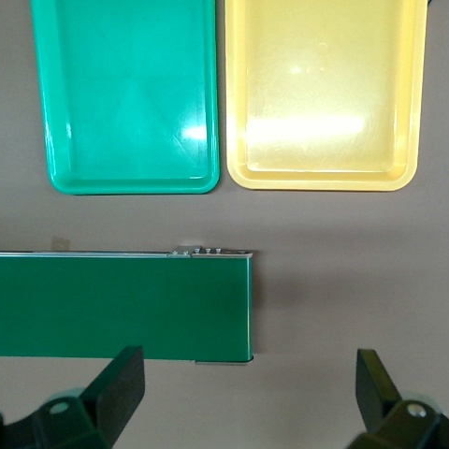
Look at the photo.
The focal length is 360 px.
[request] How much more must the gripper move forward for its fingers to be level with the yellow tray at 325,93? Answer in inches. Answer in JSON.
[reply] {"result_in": 14.8}
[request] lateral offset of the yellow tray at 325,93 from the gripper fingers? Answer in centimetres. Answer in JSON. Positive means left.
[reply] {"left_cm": -8.2}
